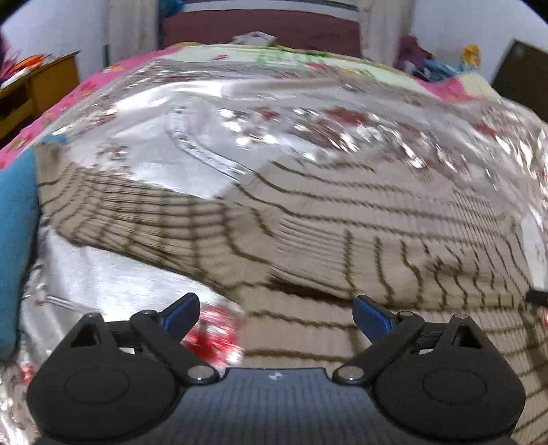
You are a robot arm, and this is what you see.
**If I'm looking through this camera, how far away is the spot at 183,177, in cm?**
Approximately 25.7 cm

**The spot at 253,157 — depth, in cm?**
Approximately 30.4 cm

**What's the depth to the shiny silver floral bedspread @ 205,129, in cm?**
Approximately 33.2 cm

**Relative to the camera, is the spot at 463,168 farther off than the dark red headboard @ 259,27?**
No

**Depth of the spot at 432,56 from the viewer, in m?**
Approximately 1.319 m

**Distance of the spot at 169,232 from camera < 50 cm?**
Yes

